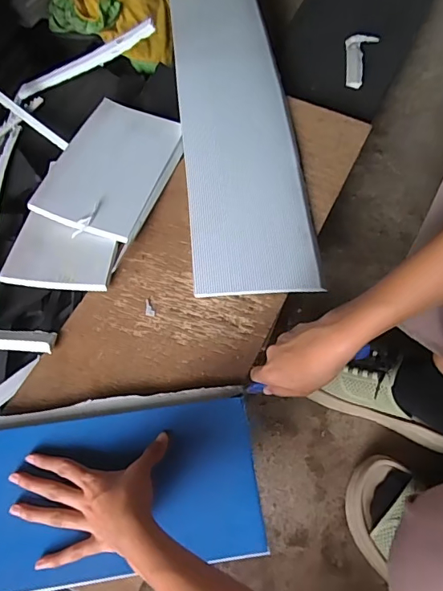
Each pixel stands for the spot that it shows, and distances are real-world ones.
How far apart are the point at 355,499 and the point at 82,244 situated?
45.6 cm

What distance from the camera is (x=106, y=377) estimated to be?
21.21 inches

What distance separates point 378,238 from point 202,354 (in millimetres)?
361

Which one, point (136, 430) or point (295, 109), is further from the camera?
point (295, 109)

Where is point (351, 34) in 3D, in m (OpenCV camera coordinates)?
(0.229, -0.459, 0.813)

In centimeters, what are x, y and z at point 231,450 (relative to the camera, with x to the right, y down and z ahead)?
(1.0, 16.2, 48.2)

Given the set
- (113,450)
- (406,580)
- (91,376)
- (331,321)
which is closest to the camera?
(406,580)

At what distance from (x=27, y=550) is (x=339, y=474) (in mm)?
359

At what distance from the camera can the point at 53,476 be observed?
1.507ft

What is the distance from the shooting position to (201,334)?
1.846 feet

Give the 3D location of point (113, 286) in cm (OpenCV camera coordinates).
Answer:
(-13.7, -1.2, 58.6)

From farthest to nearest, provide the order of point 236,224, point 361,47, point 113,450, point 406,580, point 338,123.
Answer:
point 361,47
point 338,123
point 236,224
point 113,450
point 406,580

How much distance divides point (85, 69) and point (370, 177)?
1.546 ft

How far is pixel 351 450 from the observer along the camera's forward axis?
0.590m

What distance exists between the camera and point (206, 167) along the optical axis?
2.141 feet

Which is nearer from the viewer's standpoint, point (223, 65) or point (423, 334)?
point (423, 334)

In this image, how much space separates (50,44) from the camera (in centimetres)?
79.2

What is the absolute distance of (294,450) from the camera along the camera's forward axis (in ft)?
1.919

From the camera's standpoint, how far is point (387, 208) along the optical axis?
758 millimetres

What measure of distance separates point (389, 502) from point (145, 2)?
0.818 m

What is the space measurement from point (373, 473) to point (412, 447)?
0.078 m

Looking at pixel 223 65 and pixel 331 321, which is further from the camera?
pixel 223 65

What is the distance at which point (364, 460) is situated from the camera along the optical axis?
0.577m
